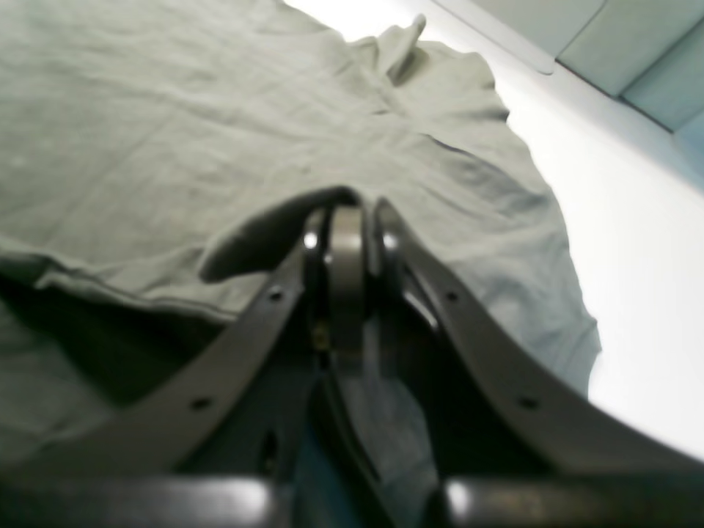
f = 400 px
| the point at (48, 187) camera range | 20.5 cm |
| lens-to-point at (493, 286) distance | 28.7 cm |
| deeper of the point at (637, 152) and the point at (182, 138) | the point at (637, 152) |
